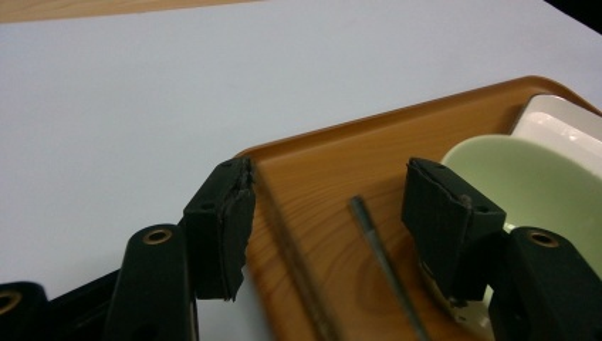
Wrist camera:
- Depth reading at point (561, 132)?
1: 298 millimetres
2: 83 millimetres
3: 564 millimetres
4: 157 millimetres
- 1
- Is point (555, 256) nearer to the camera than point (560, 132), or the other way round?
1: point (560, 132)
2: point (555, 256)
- 2
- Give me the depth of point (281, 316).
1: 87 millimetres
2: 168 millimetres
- 2
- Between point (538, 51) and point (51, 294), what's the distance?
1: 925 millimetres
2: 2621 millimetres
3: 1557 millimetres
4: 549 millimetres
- 4
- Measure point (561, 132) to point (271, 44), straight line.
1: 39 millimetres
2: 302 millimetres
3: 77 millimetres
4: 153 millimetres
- 2
